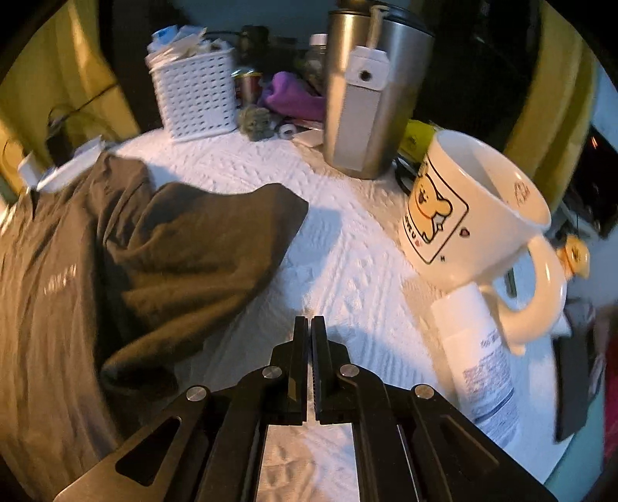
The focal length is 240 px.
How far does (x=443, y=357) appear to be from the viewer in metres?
0.117

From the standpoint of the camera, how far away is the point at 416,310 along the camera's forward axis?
0.135 meters

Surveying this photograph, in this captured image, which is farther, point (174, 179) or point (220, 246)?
point (174, 179)

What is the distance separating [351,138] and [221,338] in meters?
0.163

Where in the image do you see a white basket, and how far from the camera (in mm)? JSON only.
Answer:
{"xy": [197, 97], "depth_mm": 208}

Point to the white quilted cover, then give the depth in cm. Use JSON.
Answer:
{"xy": [347, 251], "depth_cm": 15.8}

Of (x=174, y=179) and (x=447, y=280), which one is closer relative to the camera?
(x=447, y=280)

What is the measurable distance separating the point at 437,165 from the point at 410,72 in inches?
3.26

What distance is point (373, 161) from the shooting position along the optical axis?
0.591 ft

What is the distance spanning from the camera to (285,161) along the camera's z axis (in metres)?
0.219

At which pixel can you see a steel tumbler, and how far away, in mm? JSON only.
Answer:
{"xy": [370, 97], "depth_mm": 130}

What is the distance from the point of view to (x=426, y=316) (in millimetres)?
133

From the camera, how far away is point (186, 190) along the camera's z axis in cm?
16.5

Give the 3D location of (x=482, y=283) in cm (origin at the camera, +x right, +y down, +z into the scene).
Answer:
(11.4, 1.3, 12.2)

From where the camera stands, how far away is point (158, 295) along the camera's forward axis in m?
0.115

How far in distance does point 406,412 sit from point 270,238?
4.64 inches

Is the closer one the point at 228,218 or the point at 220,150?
the point at 228,218

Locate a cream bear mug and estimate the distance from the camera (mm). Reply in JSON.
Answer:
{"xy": [474, 216], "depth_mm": 97}

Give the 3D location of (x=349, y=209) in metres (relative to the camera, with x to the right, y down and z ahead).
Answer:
(0.034, -0.042, 0.183)

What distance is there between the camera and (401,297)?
14.0cm

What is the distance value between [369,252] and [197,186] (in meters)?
0.161
